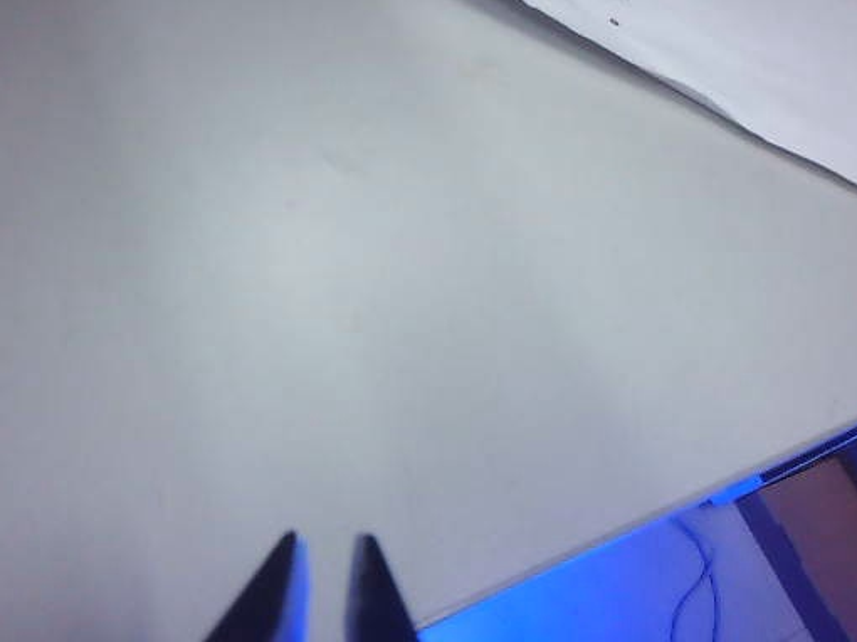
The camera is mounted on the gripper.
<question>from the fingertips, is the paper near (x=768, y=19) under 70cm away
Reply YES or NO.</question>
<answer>YES</answer>
